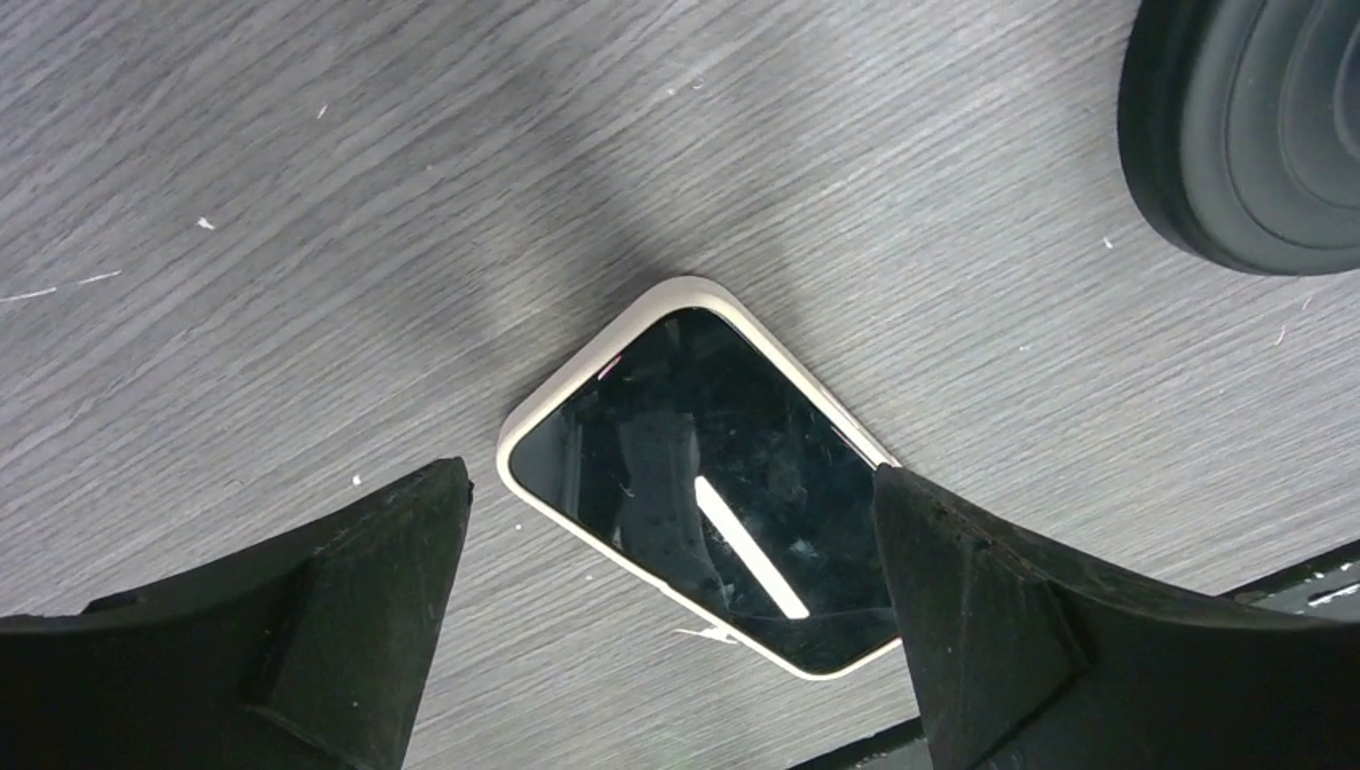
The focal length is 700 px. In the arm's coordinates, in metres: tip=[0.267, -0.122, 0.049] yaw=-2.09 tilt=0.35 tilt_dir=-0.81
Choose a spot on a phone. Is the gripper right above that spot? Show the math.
Phone: at (682, 448)
Spot straight below the gripper: (655, 409)
Error right in the picture ≈ 0.006 m
Error up in the picture ≈ -0.013 m
Picture right, in the arm's axes = (cos(yaw), sin(yaw)) = (cos(-2.09), sin(-2.09)) = (-0.496, -0.868)
Picture up, in the arm's axes = (-sin(yaw), cos(yaw)) = (0.868, -0.496)
Move = error right · picture right + error up · picture up = 0.006 · (-0.496, -0.868) + (-0.013) · (0.868, -0.496) = (-0.014, 0.001) m
New position = tip + move = (0.267, -0.122) + (-0.014, 0.001) = (0.253, -0.121) m
Distance to move = √((-0.014)² + 0.001²) = 0.014 m
Lined up (within 0.02 m)? 0.014 < 0.02, so yes
